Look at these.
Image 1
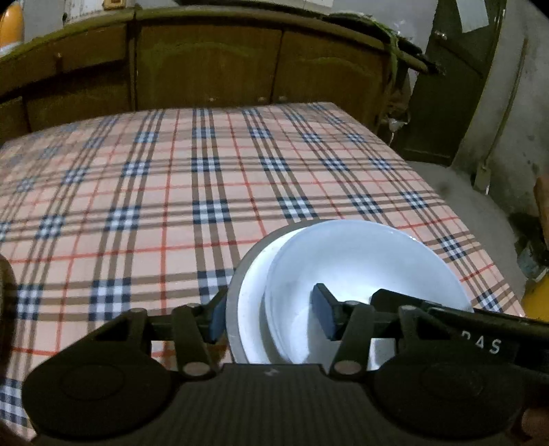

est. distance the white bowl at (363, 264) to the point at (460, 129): 2.200 metres
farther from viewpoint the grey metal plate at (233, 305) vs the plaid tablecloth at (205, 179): the plaid tablecloth
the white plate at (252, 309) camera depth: 0.125 metres
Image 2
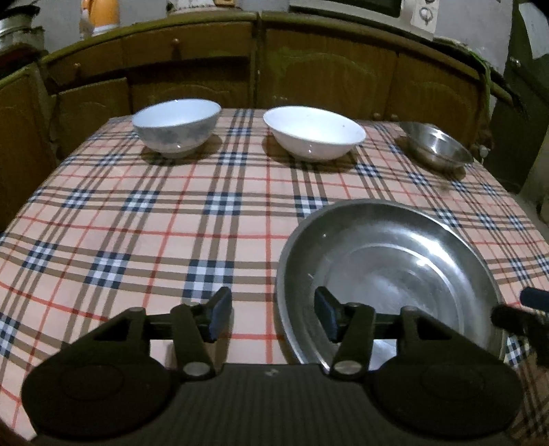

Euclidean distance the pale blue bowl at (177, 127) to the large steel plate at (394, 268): 0.287 metres
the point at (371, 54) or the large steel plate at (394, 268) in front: the large steel plate at (394, 268)
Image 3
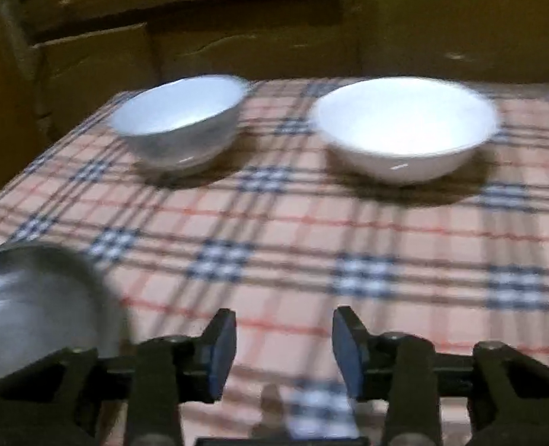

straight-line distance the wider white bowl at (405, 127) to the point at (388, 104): 0.027 metres
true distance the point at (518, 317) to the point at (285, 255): 0.160 metres
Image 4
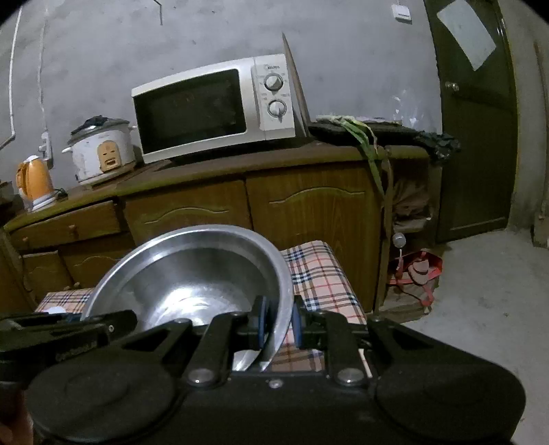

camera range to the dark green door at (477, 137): 1.083 metres
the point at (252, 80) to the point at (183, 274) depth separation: 0.385 metres
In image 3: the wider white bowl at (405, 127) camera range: 0.385 metres
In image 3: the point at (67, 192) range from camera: 0.424 metres
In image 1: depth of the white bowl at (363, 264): 0.178 metres
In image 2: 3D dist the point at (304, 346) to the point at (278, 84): 0.669 metres
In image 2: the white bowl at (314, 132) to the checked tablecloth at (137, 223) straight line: 0.305 metres
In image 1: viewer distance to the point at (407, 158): 1.644 metres
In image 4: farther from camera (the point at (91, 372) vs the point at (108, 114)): the point at (108, 114)
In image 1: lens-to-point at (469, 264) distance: 0.276 metres
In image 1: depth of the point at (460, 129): 1.562 metres
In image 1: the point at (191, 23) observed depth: 0.446 metres
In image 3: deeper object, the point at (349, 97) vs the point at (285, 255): the point at (349, 97)
